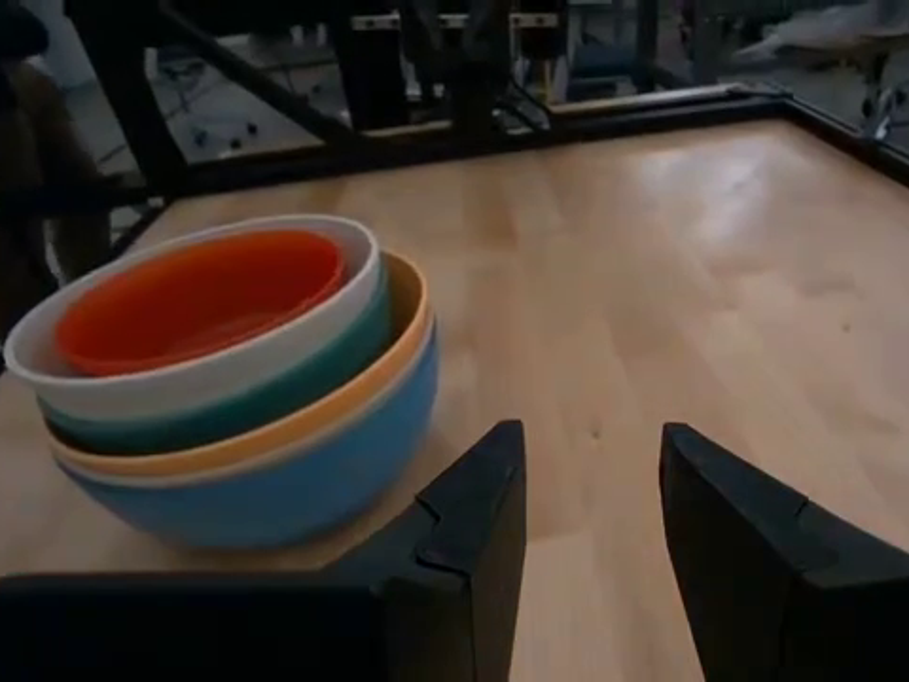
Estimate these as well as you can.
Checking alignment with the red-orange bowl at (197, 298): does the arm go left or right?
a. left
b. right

a

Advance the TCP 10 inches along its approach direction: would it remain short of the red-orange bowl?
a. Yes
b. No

b

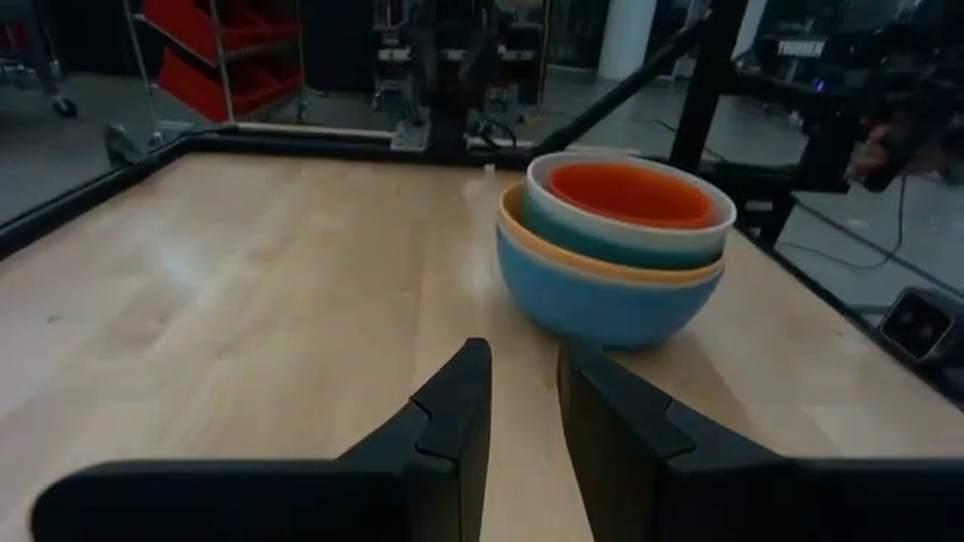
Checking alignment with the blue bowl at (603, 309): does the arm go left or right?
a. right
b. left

a

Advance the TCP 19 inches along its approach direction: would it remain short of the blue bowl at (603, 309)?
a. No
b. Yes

a

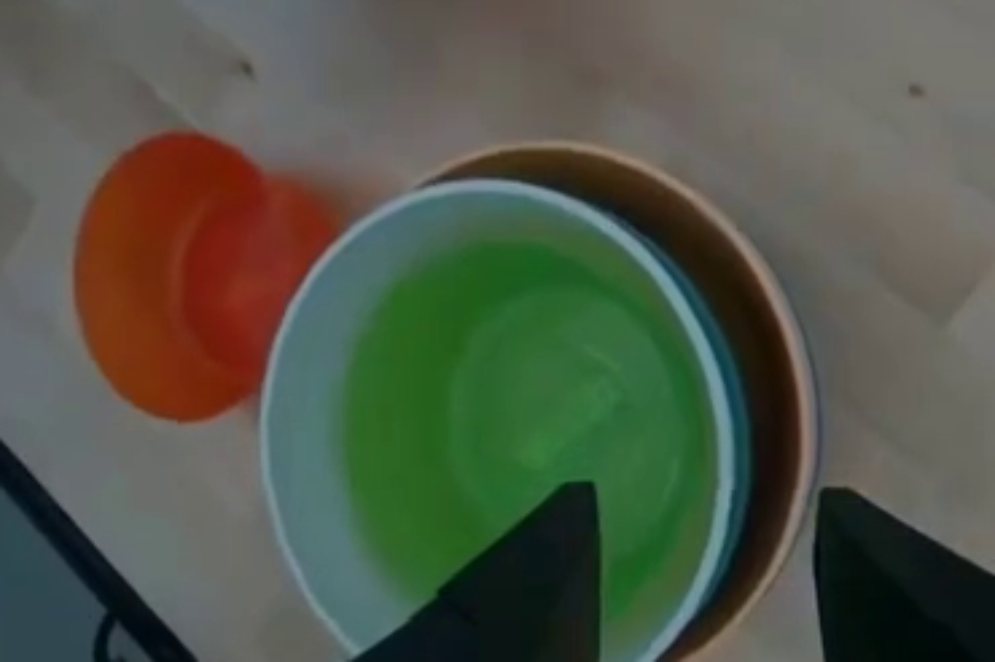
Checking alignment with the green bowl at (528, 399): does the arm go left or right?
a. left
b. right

a

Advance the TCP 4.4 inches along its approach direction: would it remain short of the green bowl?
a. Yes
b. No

a

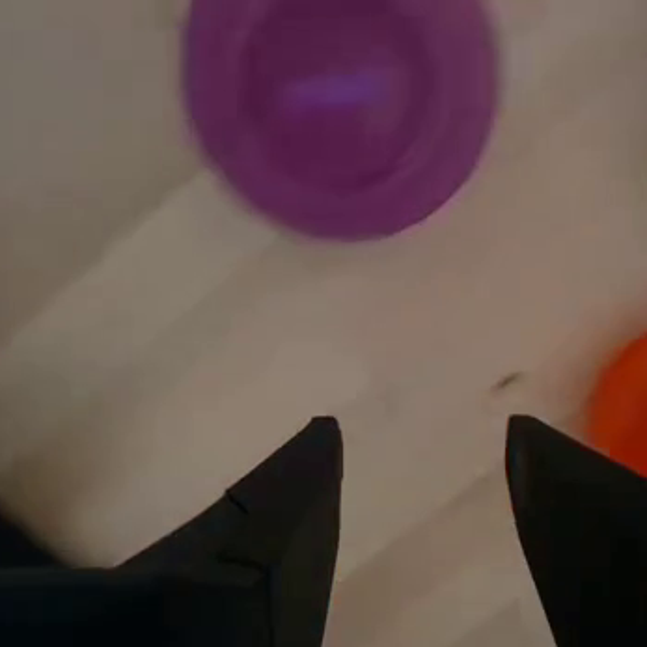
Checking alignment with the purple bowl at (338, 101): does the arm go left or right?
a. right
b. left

b

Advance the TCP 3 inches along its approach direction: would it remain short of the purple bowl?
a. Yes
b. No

a

